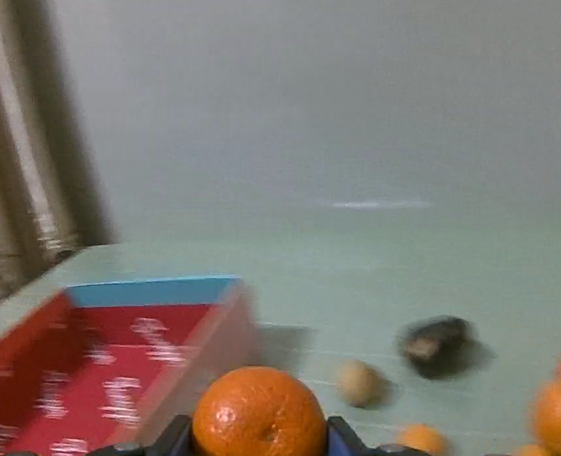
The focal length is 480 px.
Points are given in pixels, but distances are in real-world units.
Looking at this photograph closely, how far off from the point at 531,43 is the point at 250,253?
0.39 metres

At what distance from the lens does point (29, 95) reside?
2.238ft

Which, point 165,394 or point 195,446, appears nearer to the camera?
point 195,446

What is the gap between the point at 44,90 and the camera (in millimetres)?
732

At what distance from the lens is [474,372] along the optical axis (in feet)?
0.90

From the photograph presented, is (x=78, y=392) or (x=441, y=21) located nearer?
(x=78, y=392)

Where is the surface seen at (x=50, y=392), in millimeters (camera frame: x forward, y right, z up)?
(330, -177, -121)

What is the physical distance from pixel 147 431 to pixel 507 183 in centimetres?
44.6

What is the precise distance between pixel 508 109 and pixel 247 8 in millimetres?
320

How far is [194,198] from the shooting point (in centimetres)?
68.2

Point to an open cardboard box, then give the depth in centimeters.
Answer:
(154,293), 35.7 centimeters

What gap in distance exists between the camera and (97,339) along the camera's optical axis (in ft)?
1.27

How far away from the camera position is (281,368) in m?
0.32

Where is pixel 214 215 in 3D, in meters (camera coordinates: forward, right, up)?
(0.677, -0.091, 0.018)

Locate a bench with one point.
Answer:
(468, 273)

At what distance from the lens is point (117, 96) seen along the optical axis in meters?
0.68

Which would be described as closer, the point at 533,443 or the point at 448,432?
the point at 533,443

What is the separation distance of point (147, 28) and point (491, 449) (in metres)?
0.63

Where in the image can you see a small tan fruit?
(360, 383)

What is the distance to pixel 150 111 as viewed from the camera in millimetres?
665
